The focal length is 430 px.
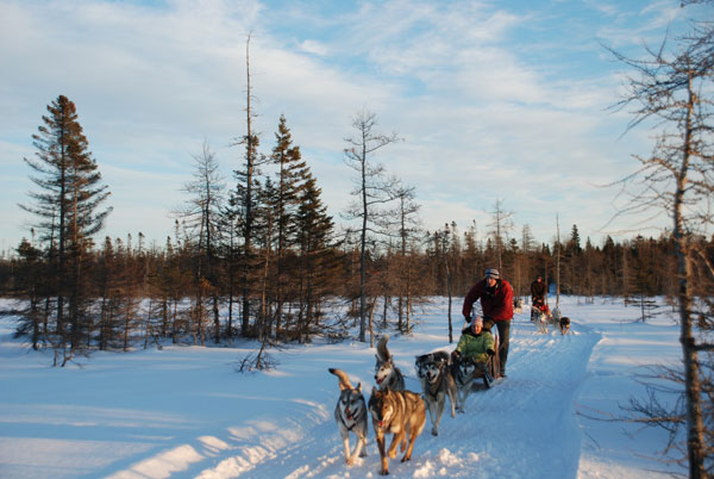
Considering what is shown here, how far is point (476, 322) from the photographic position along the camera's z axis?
28.7 ft

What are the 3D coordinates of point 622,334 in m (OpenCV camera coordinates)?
(11.42, 4.06, 18.33)

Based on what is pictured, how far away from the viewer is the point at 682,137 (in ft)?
12.4

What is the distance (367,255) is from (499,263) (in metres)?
15.1

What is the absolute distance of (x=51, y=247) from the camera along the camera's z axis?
2947cm

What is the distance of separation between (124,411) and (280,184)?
2072 centimetres

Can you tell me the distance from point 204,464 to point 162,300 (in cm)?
2991

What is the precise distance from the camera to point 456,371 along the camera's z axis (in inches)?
318

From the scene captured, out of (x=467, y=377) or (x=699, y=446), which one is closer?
(x=699, y=446)

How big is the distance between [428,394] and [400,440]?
4.50 ft

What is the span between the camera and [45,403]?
9938 millimetres

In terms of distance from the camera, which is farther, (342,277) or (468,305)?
(342,277)

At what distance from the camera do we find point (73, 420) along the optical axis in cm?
807

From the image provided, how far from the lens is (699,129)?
371 cm

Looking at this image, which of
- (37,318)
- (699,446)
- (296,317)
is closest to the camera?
(699,446)

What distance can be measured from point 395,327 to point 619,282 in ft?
123

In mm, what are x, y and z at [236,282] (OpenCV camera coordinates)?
(-8515, 3062, 30094)

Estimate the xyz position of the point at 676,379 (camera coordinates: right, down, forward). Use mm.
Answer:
(2839, 1242, 3793)

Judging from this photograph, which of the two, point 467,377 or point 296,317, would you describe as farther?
point 296,317

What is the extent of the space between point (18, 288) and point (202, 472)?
3178cm

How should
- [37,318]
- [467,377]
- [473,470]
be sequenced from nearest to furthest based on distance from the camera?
[473,470], [467,377], [37,318]

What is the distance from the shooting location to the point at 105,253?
35344 mm

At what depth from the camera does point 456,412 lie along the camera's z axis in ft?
25.3
